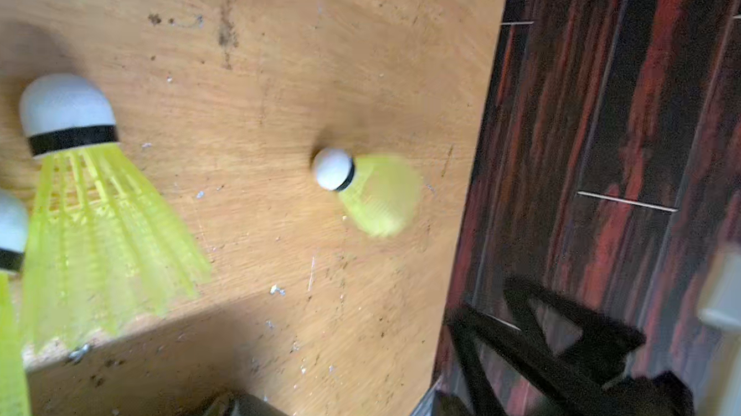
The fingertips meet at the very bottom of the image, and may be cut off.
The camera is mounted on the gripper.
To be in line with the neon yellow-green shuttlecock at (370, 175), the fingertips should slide 4.0 cm right.
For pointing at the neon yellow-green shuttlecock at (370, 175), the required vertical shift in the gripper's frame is down.
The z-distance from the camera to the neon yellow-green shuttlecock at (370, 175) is 32.7 cm.
